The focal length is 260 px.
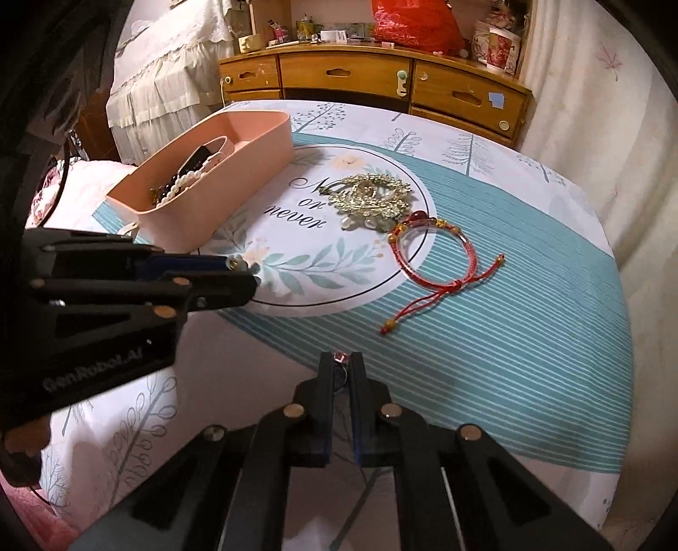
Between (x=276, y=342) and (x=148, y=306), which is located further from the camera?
(x=276, y=342)

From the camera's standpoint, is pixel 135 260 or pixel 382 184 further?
pixel 382 184

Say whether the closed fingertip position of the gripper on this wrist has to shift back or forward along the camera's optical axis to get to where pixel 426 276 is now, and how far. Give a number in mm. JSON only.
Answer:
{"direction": "forward", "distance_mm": 33}

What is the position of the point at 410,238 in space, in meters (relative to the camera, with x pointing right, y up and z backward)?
(0.050, 0.038, -0.179)

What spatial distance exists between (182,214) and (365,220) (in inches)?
5.26

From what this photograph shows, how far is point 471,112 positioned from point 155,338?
0.856 metres

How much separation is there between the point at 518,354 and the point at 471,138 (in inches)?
11.76

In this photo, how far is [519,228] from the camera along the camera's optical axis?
0.187m

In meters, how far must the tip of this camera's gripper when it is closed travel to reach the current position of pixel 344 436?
0.038

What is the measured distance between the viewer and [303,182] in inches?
8.57

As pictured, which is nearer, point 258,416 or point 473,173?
point 258,416

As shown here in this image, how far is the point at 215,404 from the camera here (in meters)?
0.123

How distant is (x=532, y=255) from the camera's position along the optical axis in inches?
6.74

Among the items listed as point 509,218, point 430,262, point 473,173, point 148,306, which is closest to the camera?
point 148,306

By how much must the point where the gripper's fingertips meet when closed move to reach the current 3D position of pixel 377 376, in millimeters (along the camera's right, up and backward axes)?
(19, -8, -1)

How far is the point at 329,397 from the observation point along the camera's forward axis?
88 mm

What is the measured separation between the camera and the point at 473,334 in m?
0.140

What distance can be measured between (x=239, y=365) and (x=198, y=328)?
4.0cm

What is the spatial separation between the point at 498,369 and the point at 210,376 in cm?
16.8

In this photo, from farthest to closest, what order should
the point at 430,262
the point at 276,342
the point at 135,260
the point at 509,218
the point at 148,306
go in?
1. the point at 509,218
2. the point at 430,262
3. the point at 276,342
4. the point at 135,260
5. the point at 148,306

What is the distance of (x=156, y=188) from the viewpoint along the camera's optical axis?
0.214 metres

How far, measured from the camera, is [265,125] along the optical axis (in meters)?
0.241

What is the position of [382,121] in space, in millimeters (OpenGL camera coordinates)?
(58, 233, -294)

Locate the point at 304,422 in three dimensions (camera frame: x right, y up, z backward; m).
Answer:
(-0.012, -0.042, -0.076)

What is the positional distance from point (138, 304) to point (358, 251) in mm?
136

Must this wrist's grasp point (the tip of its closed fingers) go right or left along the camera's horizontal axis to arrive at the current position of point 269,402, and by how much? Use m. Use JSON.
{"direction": "left", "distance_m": 0.038}

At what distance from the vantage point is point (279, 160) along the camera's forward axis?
0.222m
